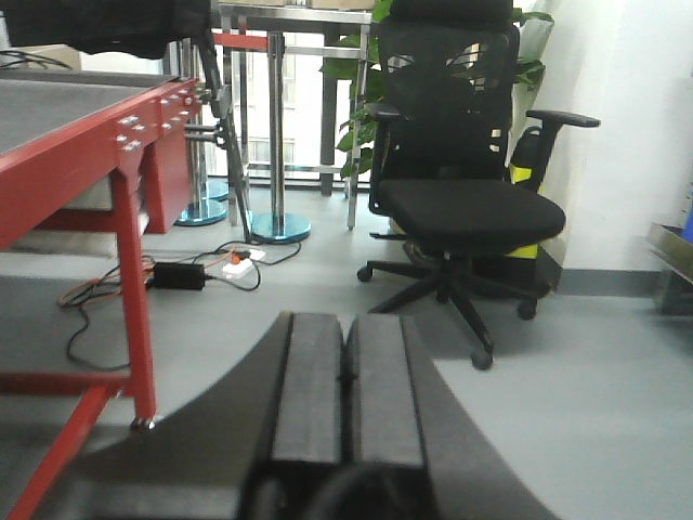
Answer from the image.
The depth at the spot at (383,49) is 174 cm.
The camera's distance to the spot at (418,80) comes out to 176 cm.
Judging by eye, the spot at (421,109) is 179 cm from the camera.
